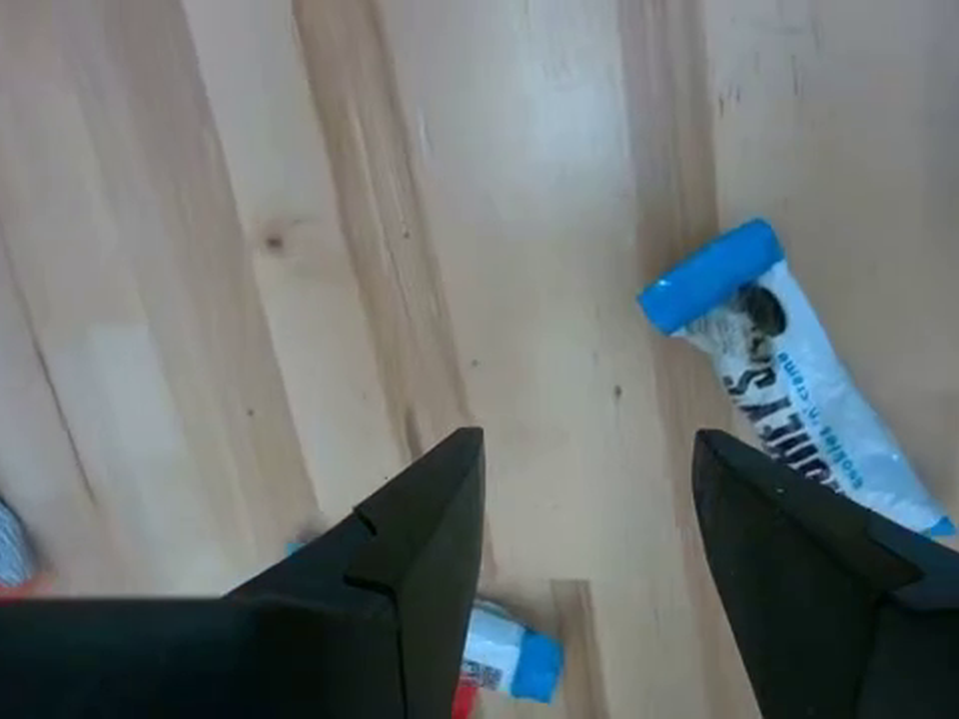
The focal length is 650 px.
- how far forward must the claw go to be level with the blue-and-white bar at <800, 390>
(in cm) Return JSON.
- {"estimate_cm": 3.8}
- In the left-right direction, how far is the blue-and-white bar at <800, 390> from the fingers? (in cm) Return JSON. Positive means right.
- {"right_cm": 4.7}
